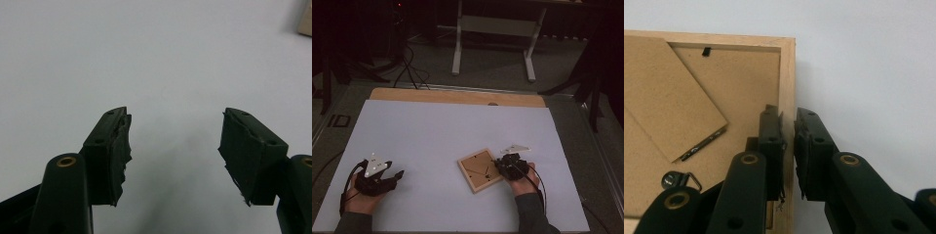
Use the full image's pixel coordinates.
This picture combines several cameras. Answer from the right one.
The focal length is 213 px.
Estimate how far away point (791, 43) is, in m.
0.136
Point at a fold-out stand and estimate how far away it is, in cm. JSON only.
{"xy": [664, 95], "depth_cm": 10.2}
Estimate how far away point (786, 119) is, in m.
0.104
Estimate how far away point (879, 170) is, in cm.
13.1
